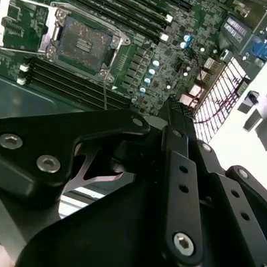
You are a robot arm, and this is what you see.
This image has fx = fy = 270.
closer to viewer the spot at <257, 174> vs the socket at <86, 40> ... The socket at <86, 40>
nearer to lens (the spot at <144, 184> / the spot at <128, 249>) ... The spot at <128, 249>
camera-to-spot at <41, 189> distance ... 7.0 cm
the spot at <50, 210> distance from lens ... 7.5 cm
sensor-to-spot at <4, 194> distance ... 7.4 cm
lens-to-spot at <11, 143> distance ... 7.6 cm
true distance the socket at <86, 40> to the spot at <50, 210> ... 29.7 cm
